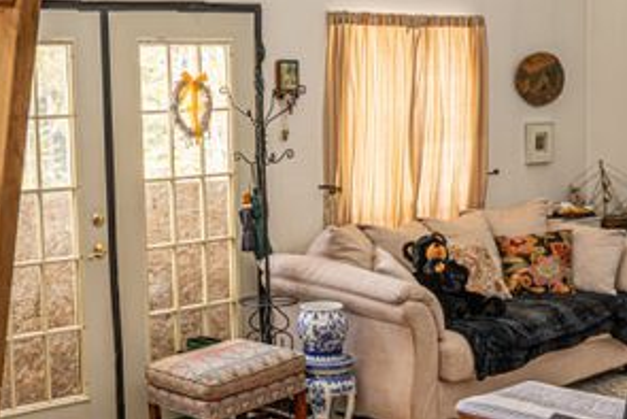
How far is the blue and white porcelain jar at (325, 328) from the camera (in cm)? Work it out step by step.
Opposite edges: (322, 300), (322, 357)
Physical span ≈ 27.3 cm
Apparent span = 357 − 300 = 57 px
Focal length ≈ 1130 px
Distance from the camera = focal length × physical span / apparent span = 1130 × 27.3 / 57 = 541.2 cm
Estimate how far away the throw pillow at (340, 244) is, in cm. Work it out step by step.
Opposite edges: (308, 246), (374, 262)
Physical span ≈ 36.0 cm
Apparent span = √((374 − 308)² + (262 − 246)²) = 68 px
Distance from the camera = focal length × physical span / apparent span = 1130 × 36.0 / 68 = 598.2 cm
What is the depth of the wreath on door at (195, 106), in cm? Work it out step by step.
Opposite edges: (197, 72), (190, 138)
Physical span ≈ 33.7 cm
Apparent span = √((197 − 190)² + (138 − 72)²) = 66 px
Distance from the camera = focal length × physical span / apparent span = 1130 × 33.7 / 66 = 577.0 cm
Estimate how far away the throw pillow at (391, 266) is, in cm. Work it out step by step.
Opposite edges: (371, 264), (416, 279)
Physical span ≈ 24.4 cm
Apparent span = √((416 − 371)² + (279 − 264)²) = 47 px
Distance from the camera = focal length × physical span / apparent span = 1130 × 24.4 / 47 = 586.6 cm
